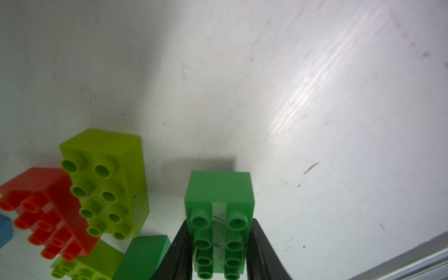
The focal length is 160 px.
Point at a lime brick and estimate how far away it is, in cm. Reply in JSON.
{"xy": [104, 183], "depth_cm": 8.4}
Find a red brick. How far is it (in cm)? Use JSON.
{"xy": [56, 194], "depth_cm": 9.9}
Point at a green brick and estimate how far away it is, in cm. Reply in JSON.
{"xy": [219, 191], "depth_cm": 7.6}
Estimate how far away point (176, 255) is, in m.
0.067
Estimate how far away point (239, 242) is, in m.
0.078
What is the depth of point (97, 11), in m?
0.067
